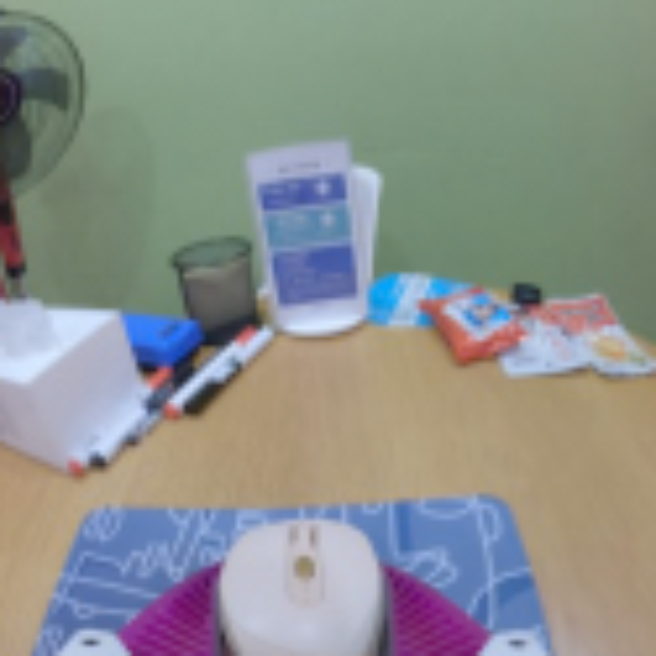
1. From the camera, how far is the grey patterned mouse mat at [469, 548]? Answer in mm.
246mm
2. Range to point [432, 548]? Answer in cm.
24.9cm
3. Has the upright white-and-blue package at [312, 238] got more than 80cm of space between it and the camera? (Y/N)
N
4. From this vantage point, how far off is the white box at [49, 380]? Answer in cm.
30.6cm
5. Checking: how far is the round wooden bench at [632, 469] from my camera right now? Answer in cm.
29.0cm
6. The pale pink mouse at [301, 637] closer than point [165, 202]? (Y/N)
Y
